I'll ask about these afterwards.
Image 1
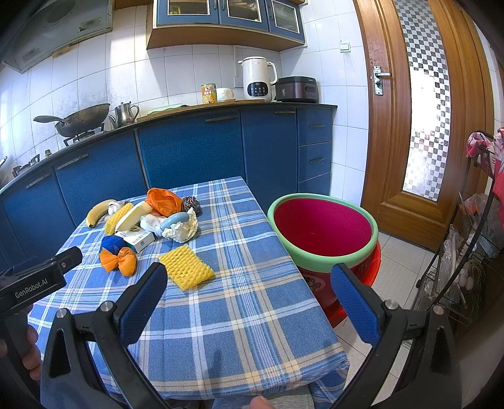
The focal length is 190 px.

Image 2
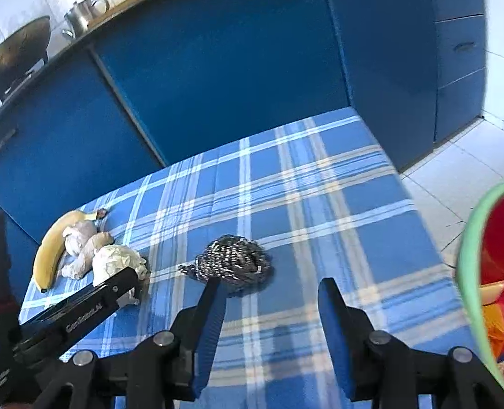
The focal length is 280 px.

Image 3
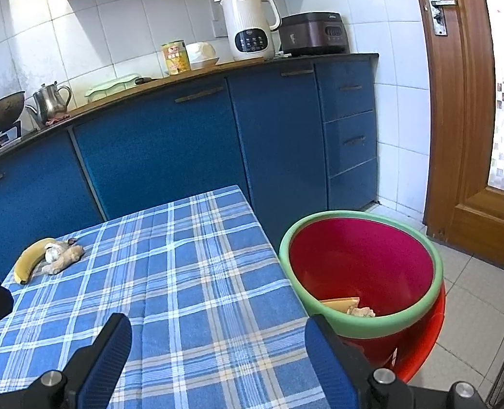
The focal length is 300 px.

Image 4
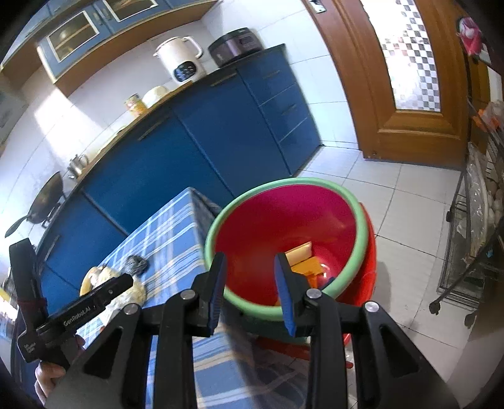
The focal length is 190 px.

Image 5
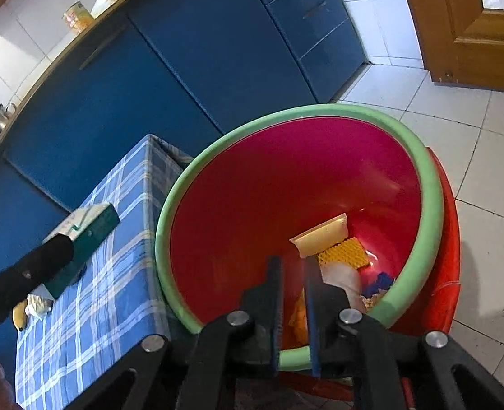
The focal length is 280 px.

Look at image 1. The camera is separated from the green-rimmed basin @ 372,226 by 36.5 centimetres.
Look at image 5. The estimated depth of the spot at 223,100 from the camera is 79.4 centimetres.
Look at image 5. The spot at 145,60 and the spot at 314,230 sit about 59.4 centimetres from each other.
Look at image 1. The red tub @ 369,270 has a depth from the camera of 31.5 centimetres.
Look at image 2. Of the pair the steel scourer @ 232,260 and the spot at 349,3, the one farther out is the spot at 349,3.
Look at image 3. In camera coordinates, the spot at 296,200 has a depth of 115.6 centimetres.
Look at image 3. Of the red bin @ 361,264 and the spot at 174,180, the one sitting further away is the spot at 174,180.
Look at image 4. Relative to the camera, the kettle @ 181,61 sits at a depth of 68.1 centimetres.
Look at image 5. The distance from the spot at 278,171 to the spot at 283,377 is 32.4 centimetres.
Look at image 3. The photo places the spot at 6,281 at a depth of 46.1 centimetres.
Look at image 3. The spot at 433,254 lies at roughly 38.1 centimetres from the camera.
